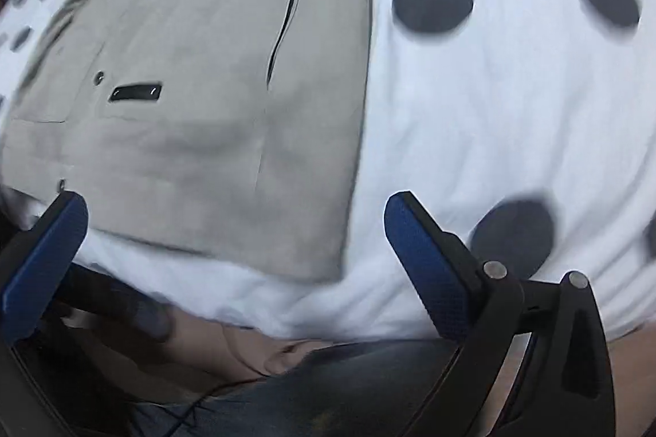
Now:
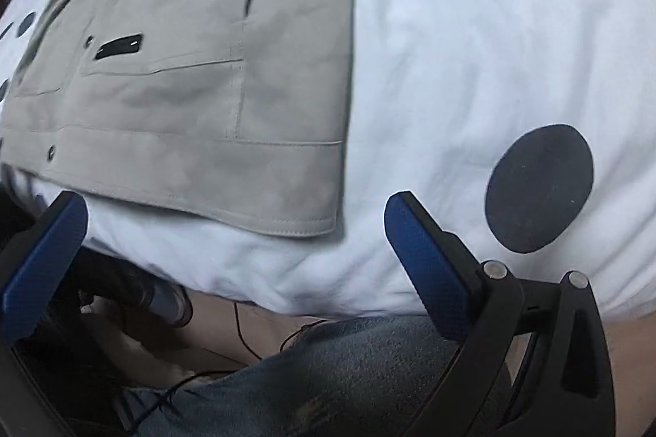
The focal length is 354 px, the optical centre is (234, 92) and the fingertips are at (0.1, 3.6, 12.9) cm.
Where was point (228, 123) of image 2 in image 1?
[248, 180]
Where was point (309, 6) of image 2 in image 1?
[327, 79]
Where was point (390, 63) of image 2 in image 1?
[395, 137]
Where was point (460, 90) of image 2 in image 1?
[454, 161]
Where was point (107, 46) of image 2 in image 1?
[124, 89]
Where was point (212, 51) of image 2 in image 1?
[235, 113]
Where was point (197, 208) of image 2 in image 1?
[212, 250]
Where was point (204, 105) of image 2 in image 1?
[225, 161]
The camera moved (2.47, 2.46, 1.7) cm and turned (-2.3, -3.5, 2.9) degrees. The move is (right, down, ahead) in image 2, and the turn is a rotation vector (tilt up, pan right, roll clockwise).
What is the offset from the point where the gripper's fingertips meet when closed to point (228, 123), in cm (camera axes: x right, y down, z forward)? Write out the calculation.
Same point in image 1: (248, 180)
Lens distortion: small
Without the rotation = (248, 180) rotated by (2.3, 3.5, -2.9) degrees = (274, 164)
Shift in x = 274 - 228 = 46 px
Pixels from centre = 274 - 234 = 40 px
Depth = (focal length * move right - pixels from centre * move ahead) / shift = (354 * 2.47 - 40 * 1.7) / 46 = (874.38 - 68) / 46 = 806.38 / 46 = 17.5 cm
Right of the camera = (x - centre x) * depth / focal length = (228 - 234) * 17.5 / 354 = -0.3 cm
Down from the camera = (y - centre y) * depth / focal length = (123 - 92) * 17.5 / 354 = 1.5 cm
From the fingertips = (right, down, depth) - fingertips = (-0.3, 1.5, 17.5) - (0.1, 3.6, 12.9) = (-0.4, -2.1, 4.6) cm
If I closed now, would that point be between the fingertips? no
